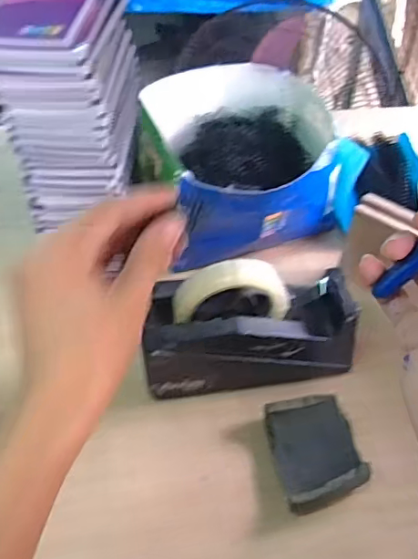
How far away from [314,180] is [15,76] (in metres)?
0.307

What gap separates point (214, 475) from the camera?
469 millimetres

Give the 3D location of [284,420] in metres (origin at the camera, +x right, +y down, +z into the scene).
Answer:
(0.068, 0.128, 0.481)

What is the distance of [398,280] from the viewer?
276mm

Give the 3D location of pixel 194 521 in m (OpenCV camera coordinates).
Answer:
(-0.012, 0.204, 0.451)

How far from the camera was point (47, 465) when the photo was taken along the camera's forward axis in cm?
23.3

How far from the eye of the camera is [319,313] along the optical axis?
0.505m

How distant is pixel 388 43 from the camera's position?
151.8cm

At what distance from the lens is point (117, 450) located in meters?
0.477

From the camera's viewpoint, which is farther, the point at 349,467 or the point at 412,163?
the point at 412,163

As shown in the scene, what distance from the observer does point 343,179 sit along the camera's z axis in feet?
2.021

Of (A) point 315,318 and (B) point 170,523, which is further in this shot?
(A) point 315,318

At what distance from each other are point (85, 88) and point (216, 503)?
0.361 m

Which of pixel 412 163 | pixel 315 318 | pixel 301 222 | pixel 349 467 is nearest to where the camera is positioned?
pixel 349 467

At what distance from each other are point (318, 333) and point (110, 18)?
0.337 metres

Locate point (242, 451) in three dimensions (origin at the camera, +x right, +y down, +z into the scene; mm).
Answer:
(30, 155, 479)

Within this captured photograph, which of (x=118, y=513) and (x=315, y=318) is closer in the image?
(x=118, y=513)

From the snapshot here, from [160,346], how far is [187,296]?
51 millimetres

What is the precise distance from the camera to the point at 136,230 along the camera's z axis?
275 millimetres

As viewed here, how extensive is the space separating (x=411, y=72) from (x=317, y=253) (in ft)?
2.762

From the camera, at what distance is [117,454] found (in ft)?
1.558

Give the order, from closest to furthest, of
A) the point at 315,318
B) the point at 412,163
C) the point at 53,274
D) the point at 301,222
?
the point at 53,274, the point at 315,318, the point at 301,222, the point at 412,163
